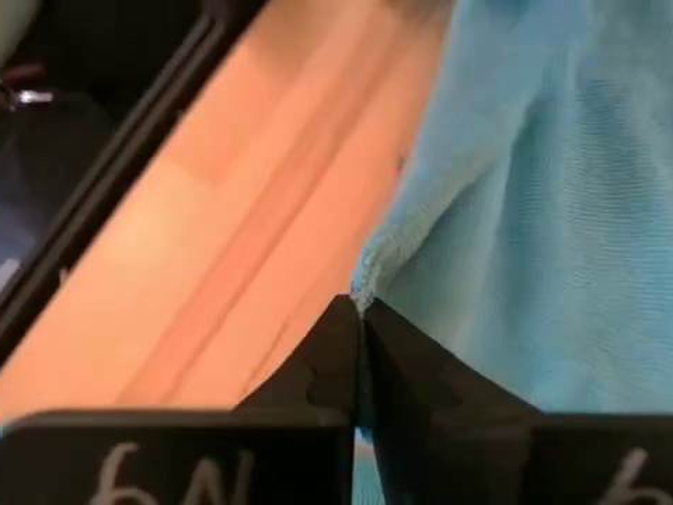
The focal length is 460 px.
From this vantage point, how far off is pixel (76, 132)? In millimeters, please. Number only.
476
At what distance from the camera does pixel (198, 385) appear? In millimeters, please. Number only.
199
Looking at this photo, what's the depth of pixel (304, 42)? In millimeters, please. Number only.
244
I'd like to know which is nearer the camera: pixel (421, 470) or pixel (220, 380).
pixel (421, 470)
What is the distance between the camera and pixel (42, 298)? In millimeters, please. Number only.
237
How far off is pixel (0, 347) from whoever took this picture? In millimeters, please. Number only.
229
